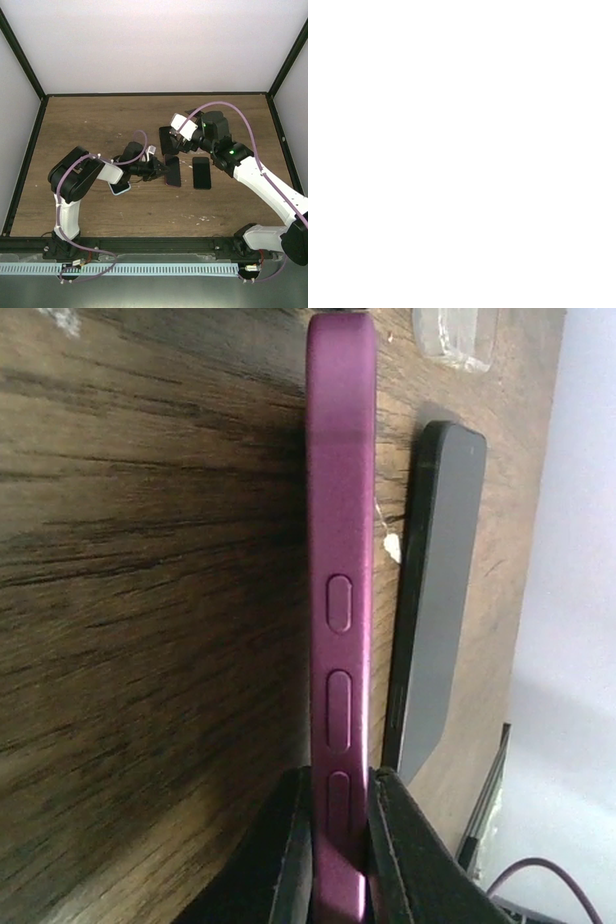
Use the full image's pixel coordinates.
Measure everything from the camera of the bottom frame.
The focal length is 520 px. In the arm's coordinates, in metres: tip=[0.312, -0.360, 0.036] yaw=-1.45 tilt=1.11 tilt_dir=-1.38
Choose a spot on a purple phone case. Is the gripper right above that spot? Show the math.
Purple phone case: pixel (342, 556)
Where the gripper would land: (219, 760)
Error right in the picture ≈ -0.005 m (as if seen from straight overhead; perspective puts the point's pixel right of the landing spot)
Error up in the picture ≈ 0.048 m
Picture right, in the arm's axes = (cos(yaw), sin(yaw)) = (cos(-1.45), sin(-1.45)) = (0.121, -0.993)
Picture up, in the arm's axes = (-sin(yaw), cos(yaw)) = (0.993, 0.121)
Move = error right * picture right + error up * picture up = -0.005 * (0.121, -0.993) + 0.048 * (0.993, 0.121) = (0.047, 0.011) m
Goal = tip + move = (0.312, -0.360) + (0.047, 0.011) = (0.359, -0.349) m
Length of the move = sqrt(0.047^2 + 0.011^2) = 0.048 m
Lined up (within 0.02 m)? 0.048 >= 0.02, so no
